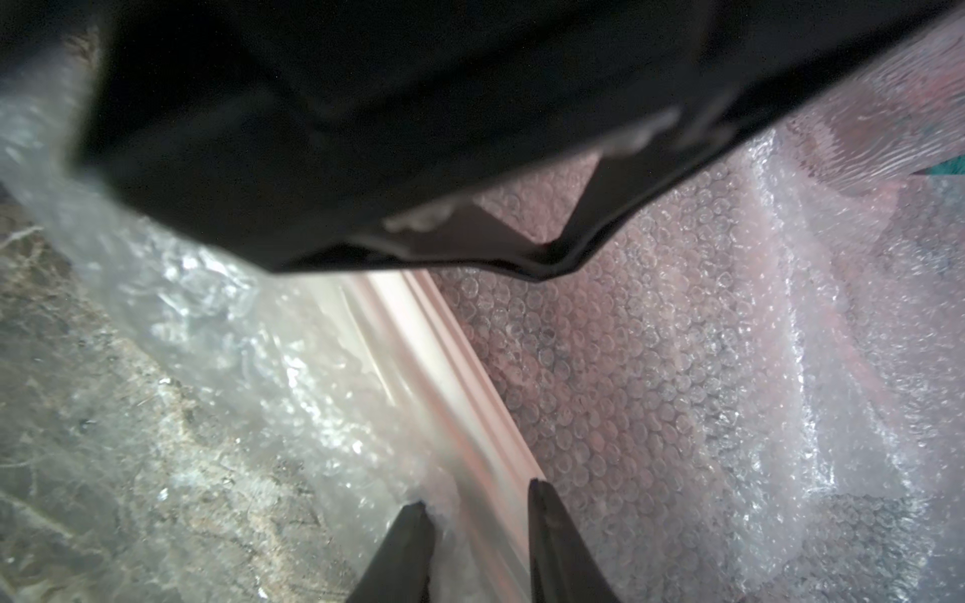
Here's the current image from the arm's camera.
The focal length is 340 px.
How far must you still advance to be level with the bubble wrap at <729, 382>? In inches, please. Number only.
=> 4.4
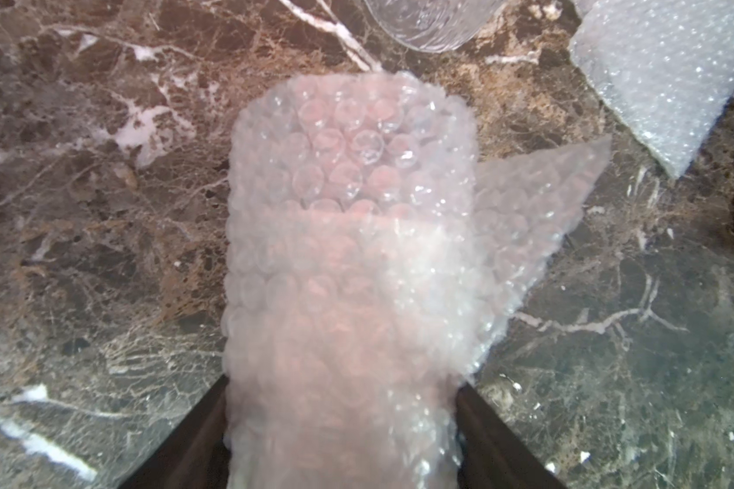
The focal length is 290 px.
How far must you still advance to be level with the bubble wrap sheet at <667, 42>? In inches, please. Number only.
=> 7.1
